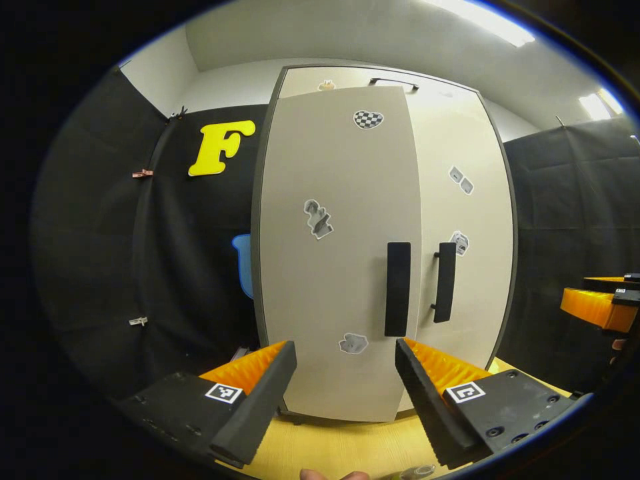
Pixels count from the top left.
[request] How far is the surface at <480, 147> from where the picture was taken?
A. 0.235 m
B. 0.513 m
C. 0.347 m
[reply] C
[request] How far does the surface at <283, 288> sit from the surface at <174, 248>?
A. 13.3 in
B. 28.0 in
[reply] B
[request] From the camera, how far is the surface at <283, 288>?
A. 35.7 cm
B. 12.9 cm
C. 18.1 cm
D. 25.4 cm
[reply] A
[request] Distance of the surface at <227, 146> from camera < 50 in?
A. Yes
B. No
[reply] A
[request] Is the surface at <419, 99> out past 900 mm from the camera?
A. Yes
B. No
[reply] B
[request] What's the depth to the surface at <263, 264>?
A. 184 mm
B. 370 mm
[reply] B
